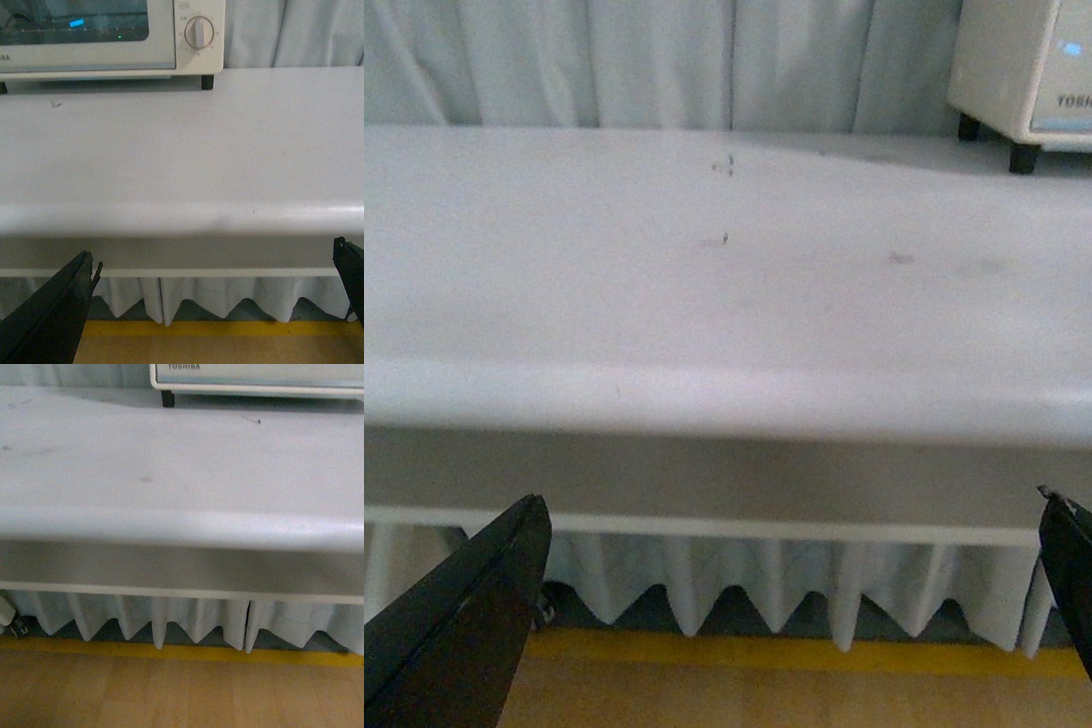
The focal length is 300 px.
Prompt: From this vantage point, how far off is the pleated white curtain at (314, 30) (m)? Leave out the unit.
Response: 0.513

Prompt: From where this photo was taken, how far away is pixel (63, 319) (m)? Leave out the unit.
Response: 0.078

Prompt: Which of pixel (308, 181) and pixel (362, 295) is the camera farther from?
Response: pixel (308, 181)

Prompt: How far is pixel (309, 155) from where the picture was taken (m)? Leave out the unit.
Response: 0.298

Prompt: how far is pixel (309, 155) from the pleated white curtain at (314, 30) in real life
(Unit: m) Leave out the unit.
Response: 0.331

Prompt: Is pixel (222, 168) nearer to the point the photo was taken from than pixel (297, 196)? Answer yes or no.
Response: no

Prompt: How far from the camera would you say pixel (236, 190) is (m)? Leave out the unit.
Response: 0.246

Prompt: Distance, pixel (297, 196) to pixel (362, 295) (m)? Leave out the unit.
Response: 0.155

